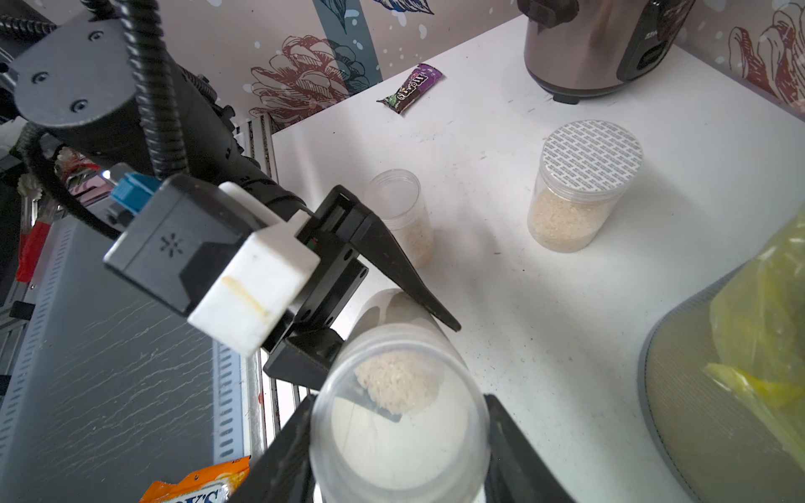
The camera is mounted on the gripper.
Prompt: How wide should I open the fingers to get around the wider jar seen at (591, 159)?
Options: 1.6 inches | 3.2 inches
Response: 3.2 inches

